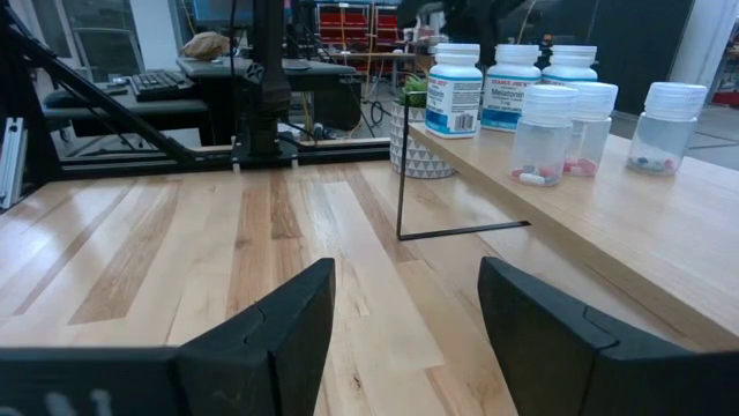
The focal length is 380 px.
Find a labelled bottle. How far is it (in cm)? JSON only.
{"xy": [455, 76], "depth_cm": 33.5}
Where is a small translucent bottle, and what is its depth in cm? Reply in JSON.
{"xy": [545, 123], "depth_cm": 23.5}
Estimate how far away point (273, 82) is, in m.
0.654
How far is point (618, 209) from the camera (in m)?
0.217
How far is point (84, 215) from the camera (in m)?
0.520
